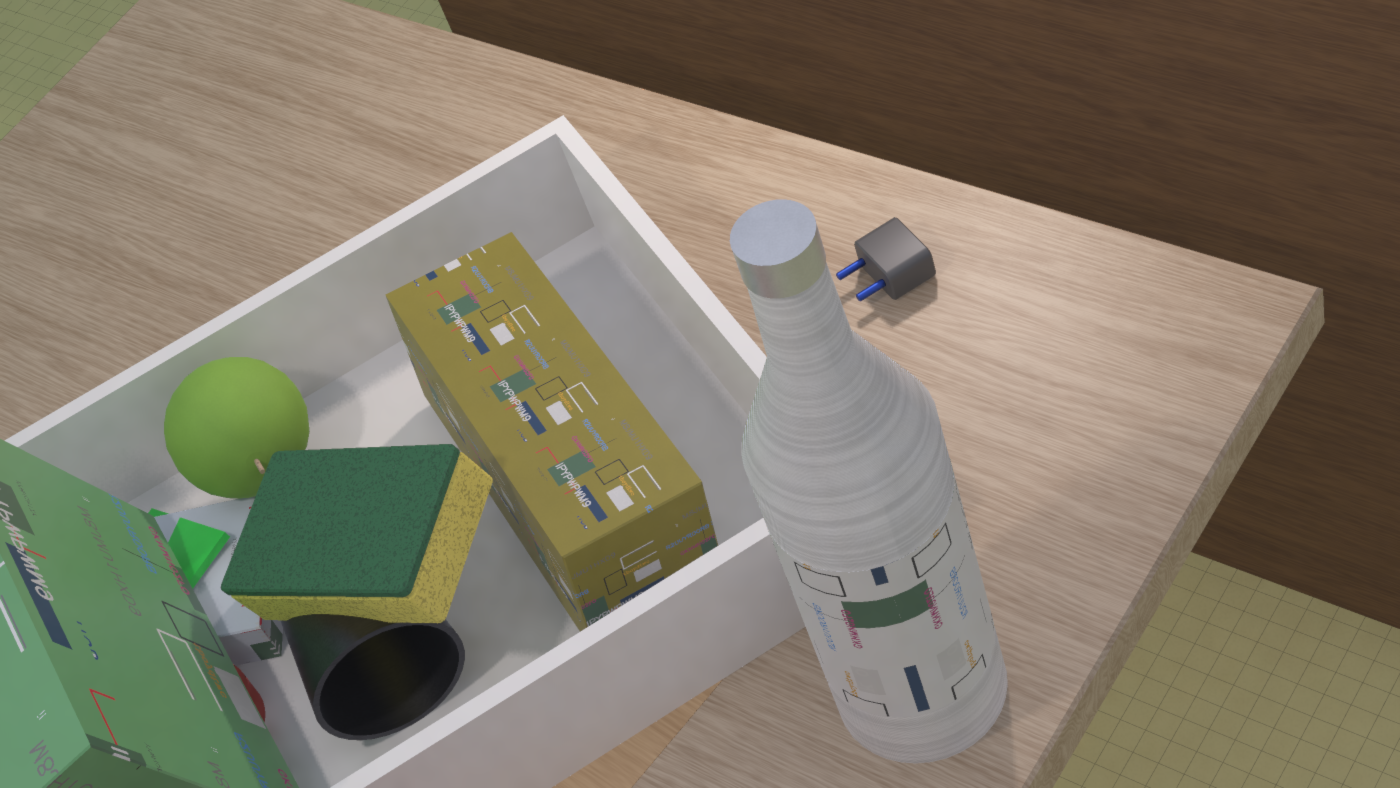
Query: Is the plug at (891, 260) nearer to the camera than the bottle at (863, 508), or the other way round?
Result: the bottle
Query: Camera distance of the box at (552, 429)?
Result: roughly 39.6 inches
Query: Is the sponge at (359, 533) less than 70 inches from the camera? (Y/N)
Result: Y
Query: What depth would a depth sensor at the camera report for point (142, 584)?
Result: roughly 39.4 inches
